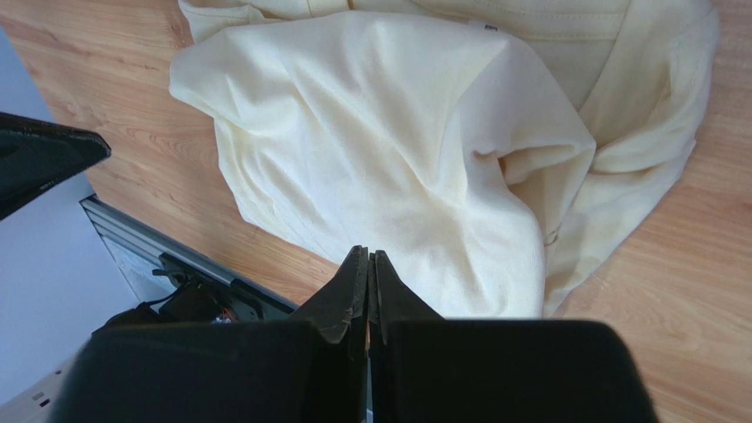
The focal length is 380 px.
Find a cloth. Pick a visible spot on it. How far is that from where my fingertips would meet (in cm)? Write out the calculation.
Where the fingertips would meet: at (369, 254), depth ≈ 14.9 cm
Cloth: at (439, 141), depth ≈ 17.6 cm
Ahead = object depth - fingertip depth = 17.6 - 14.9 = 2.7 cm
Right of the fingertips ≈ 3.2 cm
Down from the fingertips ≈ -4.9 cm
Total distance = sqrt(ahead^2 + right^2 + down^2) = sqrt(2.7^2 + 3.2^2 + (-4.9)^2) = 6.4 cm
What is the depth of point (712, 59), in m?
0.146
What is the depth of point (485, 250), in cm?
20.1
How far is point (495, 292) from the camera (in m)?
0.212
